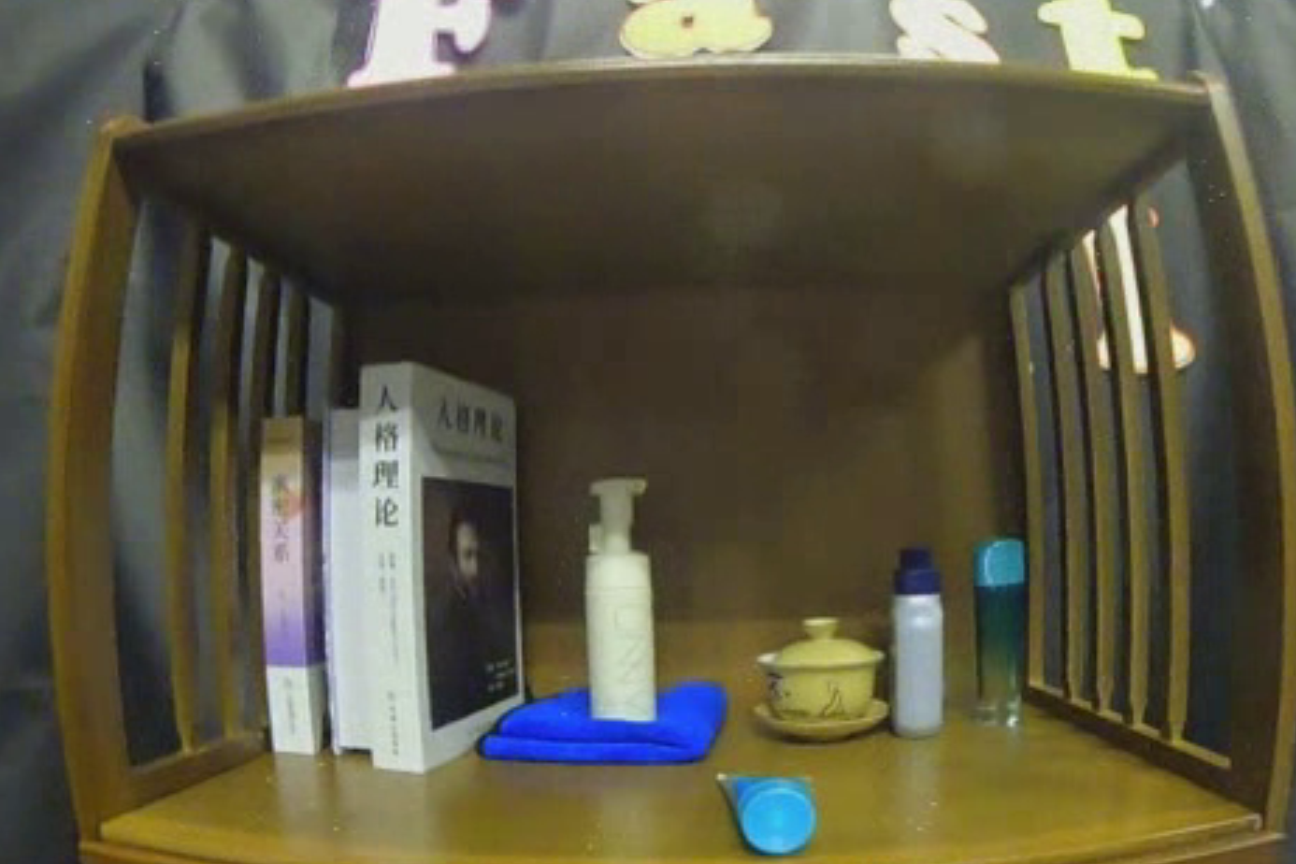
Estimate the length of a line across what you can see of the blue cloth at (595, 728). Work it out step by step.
True span ≈ 14.6 cm
Edge pixels: (488, 736), (723, 719)
Apparent span = √((723 - 488)² + (736 - 719)²) = 236 px
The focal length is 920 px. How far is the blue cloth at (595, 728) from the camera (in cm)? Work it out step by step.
Depth = focal length × true span / apparent span = 920 × 14.6 / 236 = 56.9 cm
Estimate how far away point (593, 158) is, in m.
0.439
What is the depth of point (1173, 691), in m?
0.419
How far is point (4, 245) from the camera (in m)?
0.853
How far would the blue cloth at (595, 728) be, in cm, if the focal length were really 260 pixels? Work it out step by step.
Depth = focal length × true span / apparent span = 260 × 14.6 / 236 = 16.1 cm
